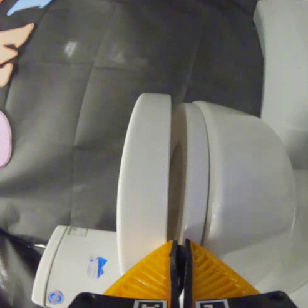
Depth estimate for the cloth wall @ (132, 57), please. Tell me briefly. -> The camera is separated from the cloth wall @ (132, 57) by 62.9 centimeters.
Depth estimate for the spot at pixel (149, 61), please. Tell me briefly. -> The camera is separated from the spot at pixel (149, 61) by 63.4 centimeters.
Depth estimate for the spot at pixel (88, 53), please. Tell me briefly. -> The camera is separated from the spot at pixel (88, 53) by 62.0 centimeters.
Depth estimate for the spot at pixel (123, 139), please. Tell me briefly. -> The camera is separated from the spot at pixel (123, 139) by 68.7 centimeters.
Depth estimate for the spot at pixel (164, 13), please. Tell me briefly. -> The camera is separated from the spot at pixel (164, 13) by 59.8 centimeters.
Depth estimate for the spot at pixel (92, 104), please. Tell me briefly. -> The camera is separated from the spot at pixel (92, 104) by 65.8 centimeters.
